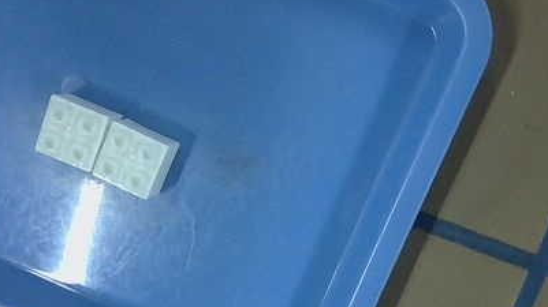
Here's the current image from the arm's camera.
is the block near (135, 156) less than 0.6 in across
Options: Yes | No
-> No
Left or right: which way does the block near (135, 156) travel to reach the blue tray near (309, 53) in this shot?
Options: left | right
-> right
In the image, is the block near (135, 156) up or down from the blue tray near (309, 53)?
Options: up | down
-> down
